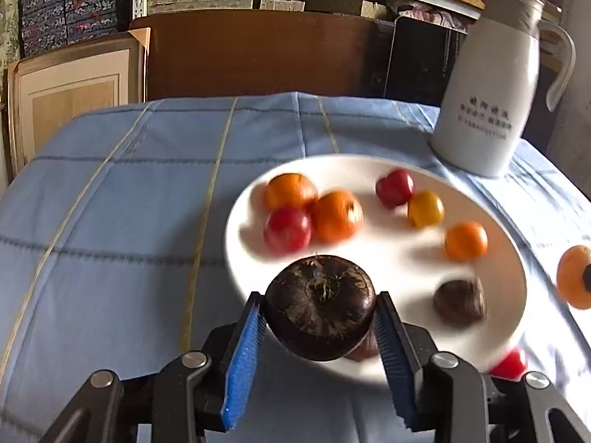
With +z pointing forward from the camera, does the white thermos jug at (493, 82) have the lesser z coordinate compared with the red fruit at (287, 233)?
no
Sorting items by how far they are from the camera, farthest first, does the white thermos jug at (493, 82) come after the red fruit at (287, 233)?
no
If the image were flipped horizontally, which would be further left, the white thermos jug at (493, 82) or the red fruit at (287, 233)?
the white thermos jug
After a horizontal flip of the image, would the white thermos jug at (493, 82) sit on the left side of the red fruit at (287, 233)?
yes
